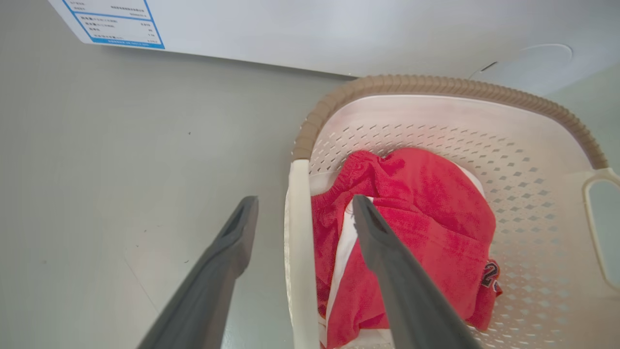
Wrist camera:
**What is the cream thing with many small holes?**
It is a plastic laundry basket.

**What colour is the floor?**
The floor is grey.

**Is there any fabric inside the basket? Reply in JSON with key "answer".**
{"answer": "yes"}

**Looking at this photo, is the point at (352, 246) or the point at (60, 133) farther from where the picture was taken? Answer in a sentence.**
The point at (60, 133) is more distant.

**Guess how far the point at (86, 179) is from the lens. Answer in a sentence.**
It's roughly 24.8 centimetres from the lens.

